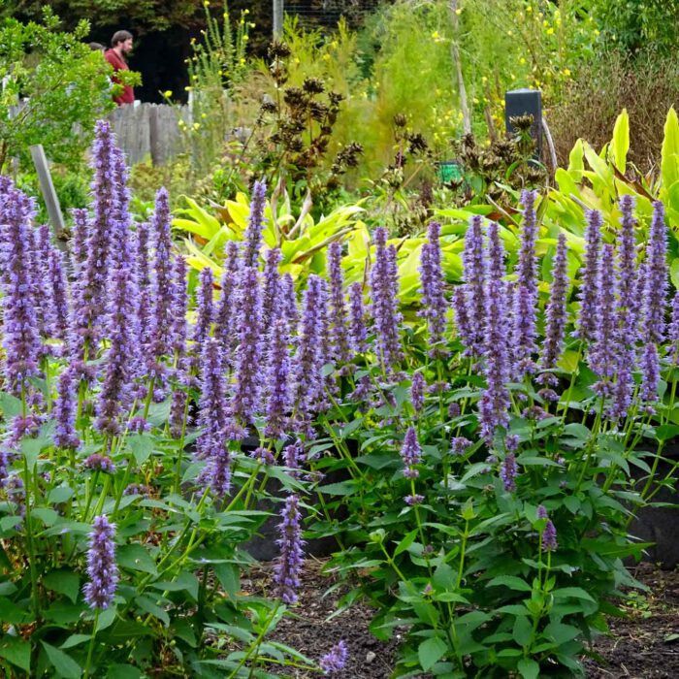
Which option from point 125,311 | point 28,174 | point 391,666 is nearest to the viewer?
point 125,311

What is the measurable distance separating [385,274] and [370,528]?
72 centimetres

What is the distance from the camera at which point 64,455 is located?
8.25ft

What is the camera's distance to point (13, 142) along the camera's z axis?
9.23m

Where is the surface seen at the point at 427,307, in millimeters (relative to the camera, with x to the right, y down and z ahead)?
(247, -91, 3113)

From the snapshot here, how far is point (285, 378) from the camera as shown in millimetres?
2430

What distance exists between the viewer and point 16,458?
2.35m

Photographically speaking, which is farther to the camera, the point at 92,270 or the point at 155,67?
the point at 155,67

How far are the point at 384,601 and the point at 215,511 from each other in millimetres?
949

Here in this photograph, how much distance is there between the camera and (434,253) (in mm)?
3014

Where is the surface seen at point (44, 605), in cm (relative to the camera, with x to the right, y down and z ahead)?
(-61, 55, 229)

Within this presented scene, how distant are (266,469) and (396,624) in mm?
520

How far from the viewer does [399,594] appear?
3.23 meters

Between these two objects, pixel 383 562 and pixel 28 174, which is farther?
pixel 28 174

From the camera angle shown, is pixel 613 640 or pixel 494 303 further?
pixel 613 640

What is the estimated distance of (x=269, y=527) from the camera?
431 centimetres

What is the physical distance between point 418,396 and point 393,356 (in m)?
0.30

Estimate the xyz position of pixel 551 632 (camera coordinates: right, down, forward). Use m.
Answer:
(0.48, 0.67, 2.53)

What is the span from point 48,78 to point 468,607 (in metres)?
7.57

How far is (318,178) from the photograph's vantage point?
7.78 metres

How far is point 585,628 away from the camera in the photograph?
280 centimetres

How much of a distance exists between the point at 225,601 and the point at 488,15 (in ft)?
43.2

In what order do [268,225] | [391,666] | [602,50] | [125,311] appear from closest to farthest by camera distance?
[125,311]
[391,666]
[268,225]
[602,50]
